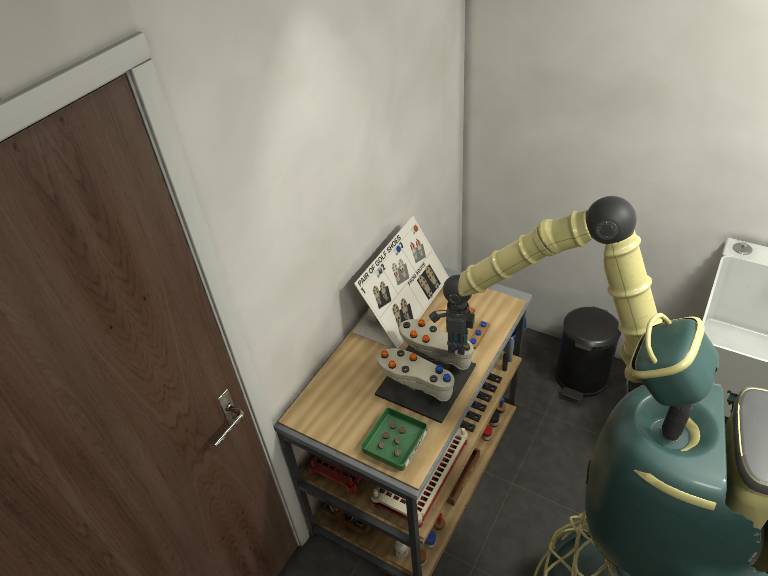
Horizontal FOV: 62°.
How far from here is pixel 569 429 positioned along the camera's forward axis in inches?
112.75

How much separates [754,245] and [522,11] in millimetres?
1237

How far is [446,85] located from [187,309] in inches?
56.76

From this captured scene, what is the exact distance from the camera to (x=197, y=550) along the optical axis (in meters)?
1.915

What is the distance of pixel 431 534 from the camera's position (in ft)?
7.892

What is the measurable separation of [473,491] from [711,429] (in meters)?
1.339

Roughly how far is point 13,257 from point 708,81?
2.123 m

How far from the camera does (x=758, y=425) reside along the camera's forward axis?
1.390 metres

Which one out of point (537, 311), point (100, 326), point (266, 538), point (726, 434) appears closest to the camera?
point (100, 326)

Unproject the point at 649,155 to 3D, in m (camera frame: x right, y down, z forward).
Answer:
(1.008, -0.503, 2.404)

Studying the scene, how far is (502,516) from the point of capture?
2587mm

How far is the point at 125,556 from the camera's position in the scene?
1628 millimetres

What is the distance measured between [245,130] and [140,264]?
0.416 metres

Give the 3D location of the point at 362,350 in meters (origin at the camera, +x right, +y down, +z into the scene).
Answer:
(-0.077, 0.224, 2.273)

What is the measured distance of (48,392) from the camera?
4.153 ft

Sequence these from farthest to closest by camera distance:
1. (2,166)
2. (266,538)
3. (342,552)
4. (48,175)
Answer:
1. (342,552)
2. (266,538)
3. (48,175)
4. (2,166)

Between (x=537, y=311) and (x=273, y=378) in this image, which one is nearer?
(x=273, y=378)

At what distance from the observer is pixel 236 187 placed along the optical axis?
157.2 cm

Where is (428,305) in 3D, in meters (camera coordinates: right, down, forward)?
(0.169, 0.066, 2.404)

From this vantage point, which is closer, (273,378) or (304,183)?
(304,183)

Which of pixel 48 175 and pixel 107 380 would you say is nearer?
pixel 48 175

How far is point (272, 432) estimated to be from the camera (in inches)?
81.32

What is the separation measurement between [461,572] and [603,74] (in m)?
1.940
